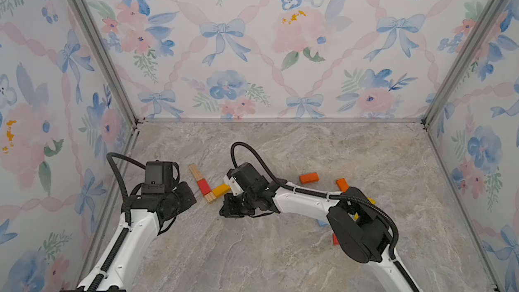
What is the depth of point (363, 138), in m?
1.184
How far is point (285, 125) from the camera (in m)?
1.231
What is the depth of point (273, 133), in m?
1.195
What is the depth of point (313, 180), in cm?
105.0
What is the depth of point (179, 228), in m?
0.948
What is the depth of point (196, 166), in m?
1.087
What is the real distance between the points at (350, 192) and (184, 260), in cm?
52.8
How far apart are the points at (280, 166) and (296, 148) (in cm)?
10.3
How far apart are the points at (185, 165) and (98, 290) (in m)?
0.683
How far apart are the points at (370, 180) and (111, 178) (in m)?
0.919
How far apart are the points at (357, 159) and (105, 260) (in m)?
0.883
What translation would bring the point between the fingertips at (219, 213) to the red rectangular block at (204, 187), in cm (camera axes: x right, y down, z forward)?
-6.1, -7.4, 6.8
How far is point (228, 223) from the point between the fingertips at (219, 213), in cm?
4.5
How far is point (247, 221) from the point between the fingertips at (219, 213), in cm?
9.1
